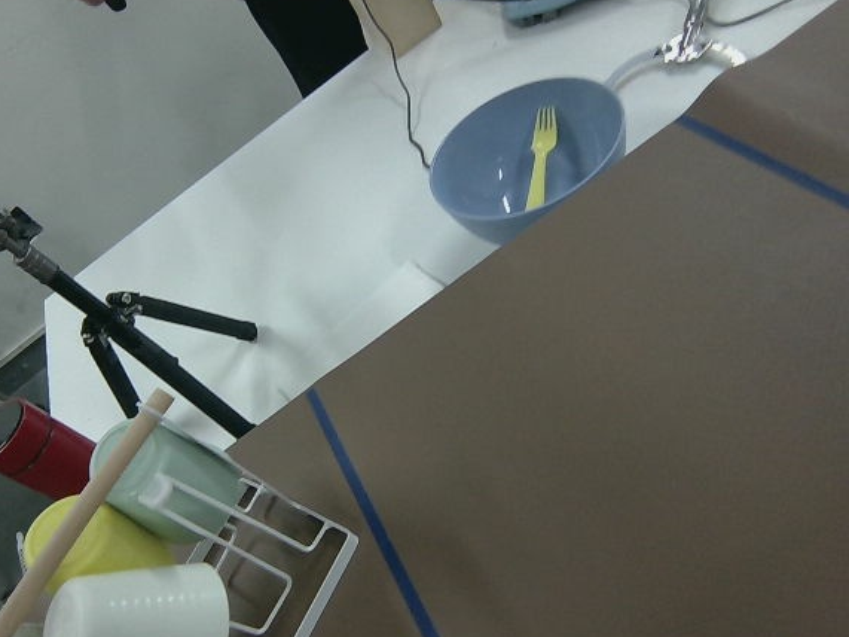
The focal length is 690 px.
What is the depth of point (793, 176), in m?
0.500
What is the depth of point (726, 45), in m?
0.759
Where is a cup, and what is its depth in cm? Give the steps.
Position in the image: (137, 630)
Opposite edges: (45, 628), (228, 628)
Size in the image = 228 − 45 = 183 px
Real size ≈ 9.9 cm
Distance from the camera = focal length × real size ÷ size in the image = 690 × 9.9 ÷ 183 = 37.3 cm
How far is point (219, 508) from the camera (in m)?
0.447
